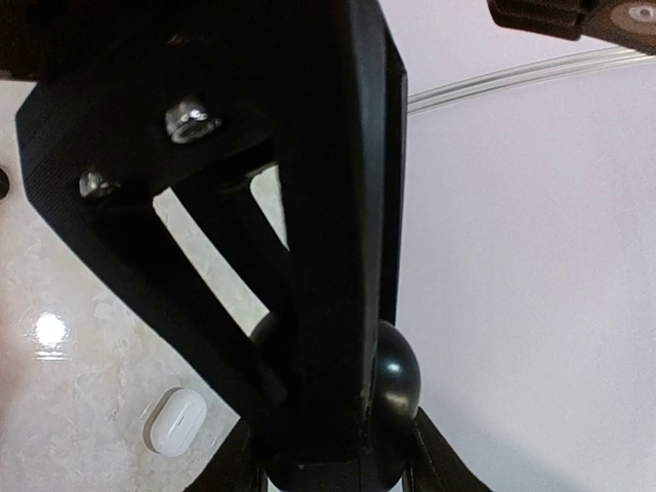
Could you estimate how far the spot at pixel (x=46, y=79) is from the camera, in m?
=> 0.029 m
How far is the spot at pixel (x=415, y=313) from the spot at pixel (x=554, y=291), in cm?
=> 25.9 cm
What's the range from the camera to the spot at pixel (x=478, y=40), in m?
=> 0.515 m
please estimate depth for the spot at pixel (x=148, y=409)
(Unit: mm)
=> 250 mm
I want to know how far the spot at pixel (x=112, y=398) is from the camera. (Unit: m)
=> 0.225 m
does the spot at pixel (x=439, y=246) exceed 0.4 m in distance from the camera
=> Yes
